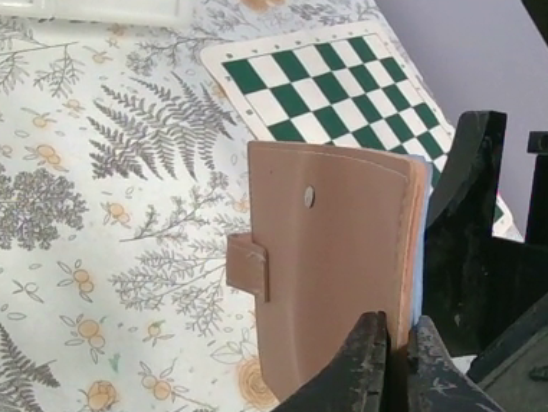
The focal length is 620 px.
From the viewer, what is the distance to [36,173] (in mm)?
460

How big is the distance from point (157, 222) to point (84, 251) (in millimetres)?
62

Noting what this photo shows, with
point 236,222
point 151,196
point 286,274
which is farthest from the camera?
point 236,222

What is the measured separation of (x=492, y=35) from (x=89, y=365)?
2.160 feet

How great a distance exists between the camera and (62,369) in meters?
0.399

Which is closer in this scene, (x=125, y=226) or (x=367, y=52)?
(x=125, y=226)

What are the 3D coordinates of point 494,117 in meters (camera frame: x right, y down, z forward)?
(0.086, -0.035, 0.235)

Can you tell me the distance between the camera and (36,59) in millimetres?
509

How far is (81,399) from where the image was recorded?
39.5 centimetres

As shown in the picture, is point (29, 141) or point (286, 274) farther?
point (29, 141)

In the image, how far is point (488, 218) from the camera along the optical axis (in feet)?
0.771

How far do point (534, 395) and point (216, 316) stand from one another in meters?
0.346

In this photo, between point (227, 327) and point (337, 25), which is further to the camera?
point (337, 25)

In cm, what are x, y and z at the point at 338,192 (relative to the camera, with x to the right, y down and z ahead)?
(1.7, -0.3, 16.1)

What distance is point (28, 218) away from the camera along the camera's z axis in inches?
17.30

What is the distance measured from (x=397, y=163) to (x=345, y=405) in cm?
5.7

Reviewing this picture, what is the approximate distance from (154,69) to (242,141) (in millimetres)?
94

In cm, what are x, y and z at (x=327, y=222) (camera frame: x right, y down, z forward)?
(1.5, 0.5, 16.9)

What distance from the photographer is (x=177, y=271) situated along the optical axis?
479 millimetres

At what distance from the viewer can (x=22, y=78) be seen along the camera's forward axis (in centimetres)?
49.4

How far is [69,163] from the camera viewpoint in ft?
1.567

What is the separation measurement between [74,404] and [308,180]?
0.274m

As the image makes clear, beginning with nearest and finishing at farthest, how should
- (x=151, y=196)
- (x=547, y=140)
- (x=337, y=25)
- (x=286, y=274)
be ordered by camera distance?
(x=286, y=274), (x=547, y=140), (x=151, y=196), (x=337, y=25)
